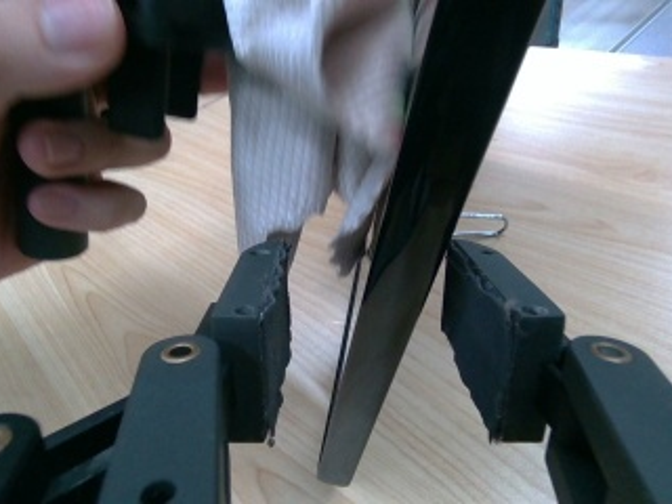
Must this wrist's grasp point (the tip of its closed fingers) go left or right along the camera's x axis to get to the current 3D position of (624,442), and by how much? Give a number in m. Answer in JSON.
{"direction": "right", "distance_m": 0.026}

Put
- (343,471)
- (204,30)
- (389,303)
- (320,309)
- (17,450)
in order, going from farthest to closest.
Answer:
(320,309), (343,471), (204,30), (389,303), (17,450)

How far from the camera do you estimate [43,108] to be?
0.459 ft

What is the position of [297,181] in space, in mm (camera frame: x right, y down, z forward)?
(-12, -21, 139)

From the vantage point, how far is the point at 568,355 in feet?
0.238

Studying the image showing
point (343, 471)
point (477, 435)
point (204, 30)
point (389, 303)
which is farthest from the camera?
point (477, 435)

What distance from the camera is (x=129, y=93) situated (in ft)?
0.432

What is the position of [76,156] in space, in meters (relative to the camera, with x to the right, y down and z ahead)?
(-0.082, -0.030, 0.142)

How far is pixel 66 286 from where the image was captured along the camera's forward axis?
0.318 meters

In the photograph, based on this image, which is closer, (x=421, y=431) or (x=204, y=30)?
(x=204, y=30)

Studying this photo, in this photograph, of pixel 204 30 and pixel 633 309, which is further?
pixel 633 309

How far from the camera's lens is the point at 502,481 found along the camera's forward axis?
173 millimetres

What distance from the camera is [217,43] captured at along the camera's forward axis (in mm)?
126

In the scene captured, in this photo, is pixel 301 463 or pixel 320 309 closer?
pixel 301 463

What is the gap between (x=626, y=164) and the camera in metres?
0.302

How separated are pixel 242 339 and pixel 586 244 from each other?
0.240m

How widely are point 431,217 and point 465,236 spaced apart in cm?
21.7

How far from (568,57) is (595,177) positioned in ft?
0.684

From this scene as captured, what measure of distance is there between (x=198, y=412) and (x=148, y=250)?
0.299m

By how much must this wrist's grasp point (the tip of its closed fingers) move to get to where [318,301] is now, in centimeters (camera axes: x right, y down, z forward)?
(-1.8, 2.0, 14.9)

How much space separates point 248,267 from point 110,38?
0.070 meters

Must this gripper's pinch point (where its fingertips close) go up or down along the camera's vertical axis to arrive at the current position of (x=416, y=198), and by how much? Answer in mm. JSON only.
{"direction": "up", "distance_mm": 17}

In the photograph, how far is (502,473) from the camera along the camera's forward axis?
175 mm

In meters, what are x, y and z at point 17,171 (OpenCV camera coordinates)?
(-0.109, -0.028, 0.153)

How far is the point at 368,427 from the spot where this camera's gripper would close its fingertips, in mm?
45

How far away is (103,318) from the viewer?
0.285m

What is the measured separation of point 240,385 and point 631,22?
2646mm
